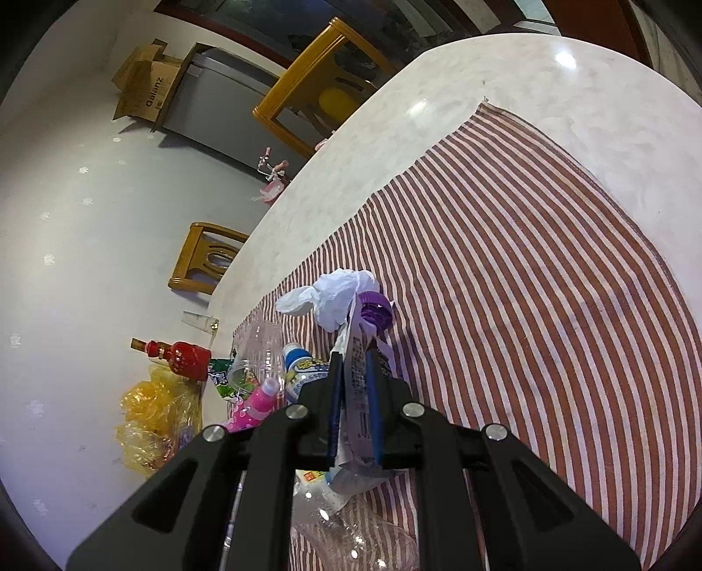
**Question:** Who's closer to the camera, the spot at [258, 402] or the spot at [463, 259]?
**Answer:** The spot at [463, 259].

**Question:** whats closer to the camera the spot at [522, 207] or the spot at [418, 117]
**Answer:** The spot at [522, 207].

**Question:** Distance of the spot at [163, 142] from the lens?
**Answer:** 126.2 centimeters.

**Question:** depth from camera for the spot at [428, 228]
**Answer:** 22.7 centimeters.

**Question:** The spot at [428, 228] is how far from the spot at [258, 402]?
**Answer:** 26.7 centimeters.

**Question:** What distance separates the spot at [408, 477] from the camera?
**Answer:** 15.3 centimeters.

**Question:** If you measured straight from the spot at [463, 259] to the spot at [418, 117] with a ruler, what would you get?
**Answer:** 23.7 centimeters.

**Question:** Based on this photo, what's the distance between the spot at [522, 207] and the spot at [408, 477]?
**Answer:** 20.8 centimeters.

